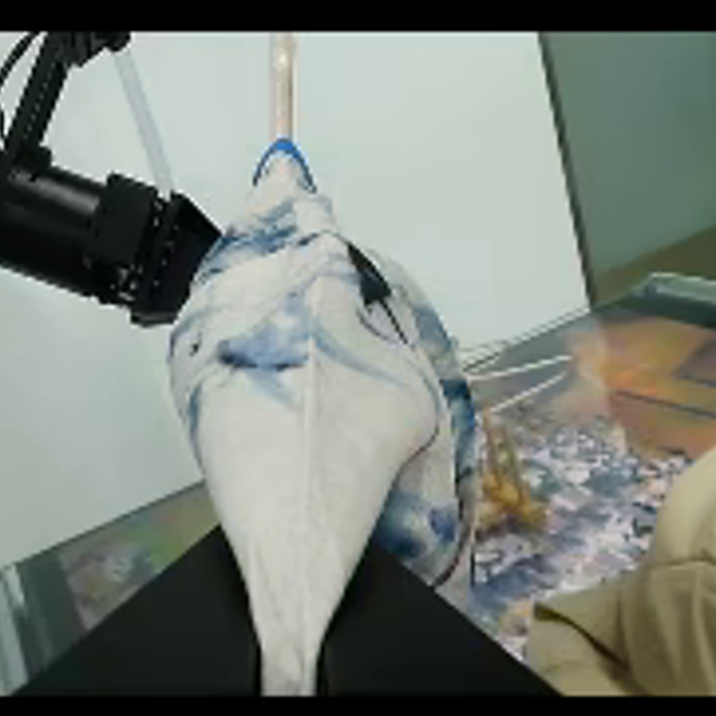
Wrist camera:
does the point at (464, 57) sit closer to the lens than the point at (646, 516) does
(yes/no) No
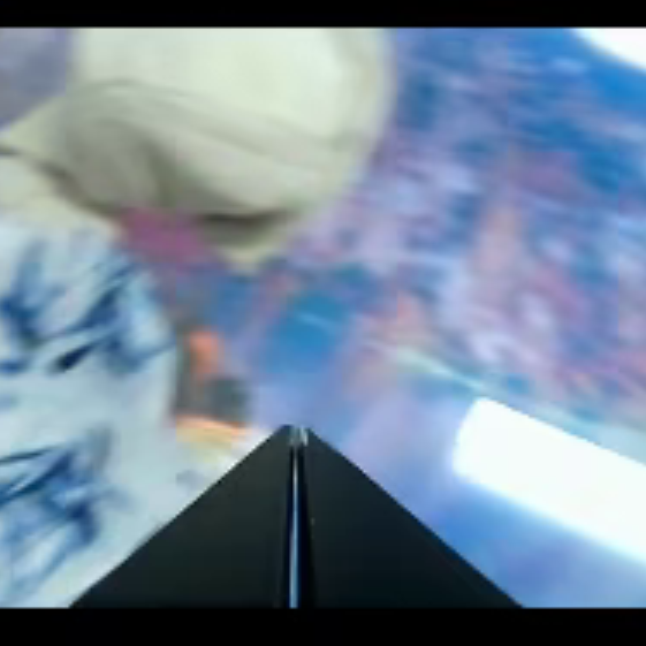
does the point at (440, 513) sit closer to the lens than the point at (416, 108) does
(yes/no) Yes
